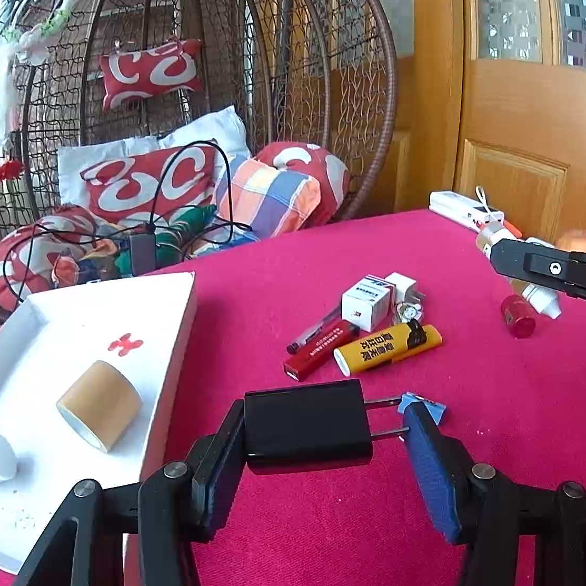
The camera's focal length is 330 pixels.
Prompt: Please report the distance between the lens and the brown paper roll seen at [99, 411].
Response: It's about 6.6 inches away.

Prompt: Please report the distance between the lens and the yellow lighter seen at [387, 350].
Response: It's about 9.8 inches away.

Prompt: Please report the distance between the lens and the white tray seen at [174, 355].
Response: It's about 8.8 inches away.

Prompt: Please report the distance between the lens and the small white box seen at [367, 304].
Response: It's about 11.1 inches away.

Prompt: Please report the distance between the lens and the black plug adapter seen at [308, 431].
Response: It's about 4.0 inches away.

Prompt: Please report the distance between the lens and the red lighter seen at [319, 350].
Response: It's about 10.3 inches away.

